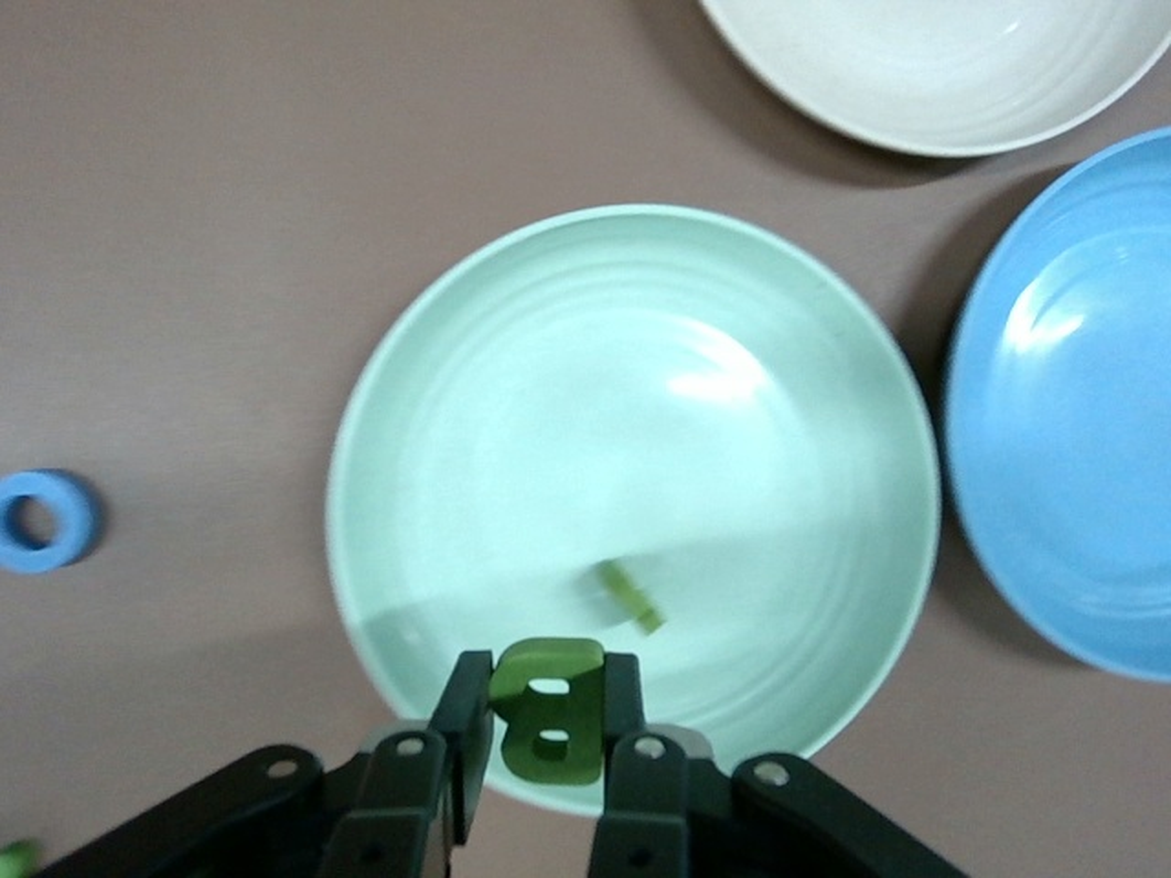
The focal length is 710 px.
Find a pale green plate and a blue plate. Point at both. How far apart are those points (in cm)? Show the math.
Pale green plate: pixel (644, 385), depth ~ 24.9 cm
Blue plate: pixel (1058, 383), depth ~ 27.2 cm
Gap across the image ~ 16.2 cm
Depth gap = 27.2 - 24.9 = 2.3 cm
Distance = sqrt(gap across the image**2 + depth gap**2) = sqrt(16.2**2 + 2.3**2) = 16.4 cm
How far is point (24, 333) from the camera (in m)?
0.227
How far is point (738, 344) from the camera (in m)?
0.250
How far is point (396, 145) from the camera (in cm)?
23.7
